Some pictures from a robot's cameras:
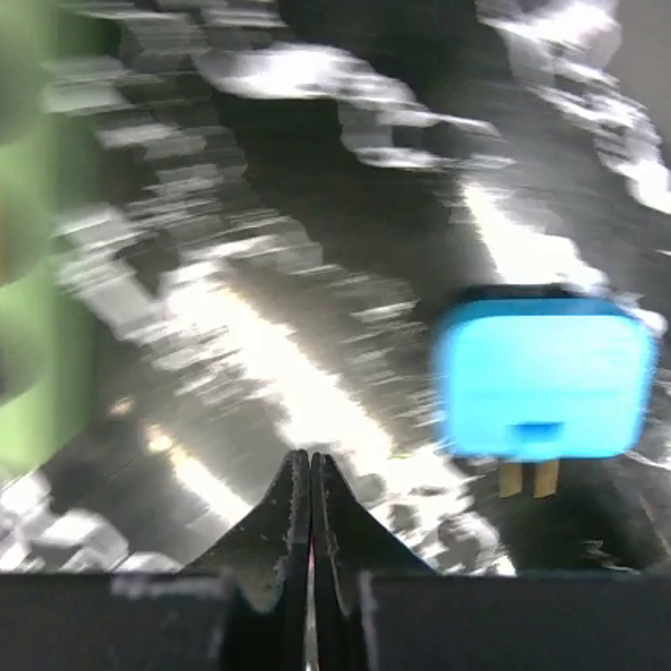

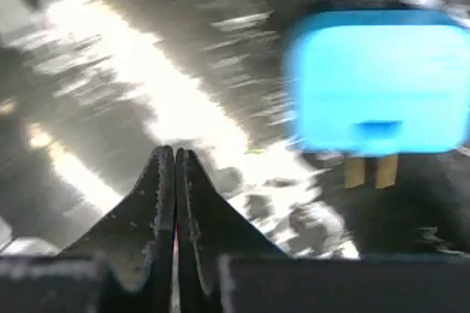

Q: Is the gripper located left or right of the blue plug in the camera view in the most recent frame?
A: left
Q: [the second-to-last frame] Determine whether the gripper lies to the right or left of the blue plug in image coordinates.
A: left
